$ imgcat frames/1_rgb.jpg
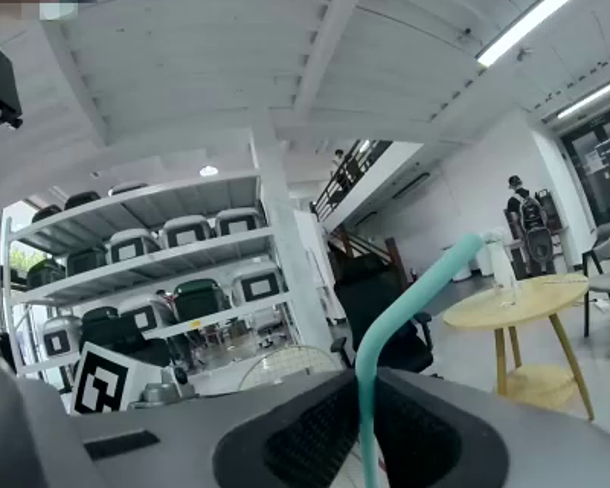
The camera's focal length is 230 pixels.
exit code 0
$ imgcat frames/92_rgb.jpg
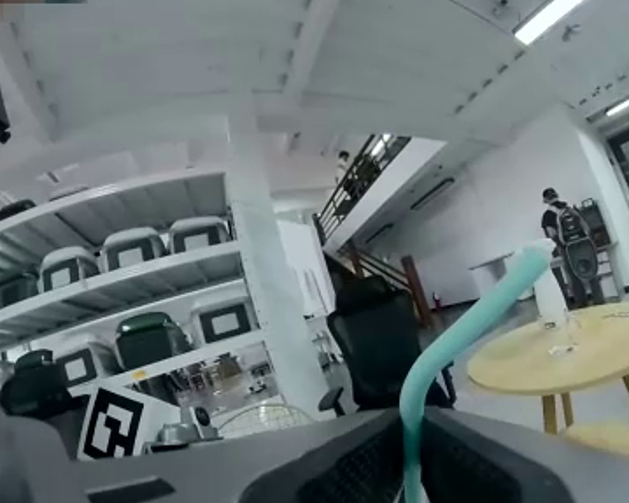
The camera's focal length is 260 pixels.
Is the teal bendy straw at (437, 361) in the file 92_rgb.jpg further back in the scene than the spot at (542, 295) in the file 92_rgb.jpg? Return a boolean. false
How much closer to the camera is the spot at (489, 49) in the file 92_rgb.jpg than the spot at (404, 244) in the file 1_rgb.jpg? 3.70 metres
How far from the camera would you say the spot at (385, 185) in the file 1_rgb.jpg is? approximately 4.64 metres
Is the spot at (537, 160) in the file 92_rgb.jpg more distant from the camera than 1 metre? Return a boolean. true
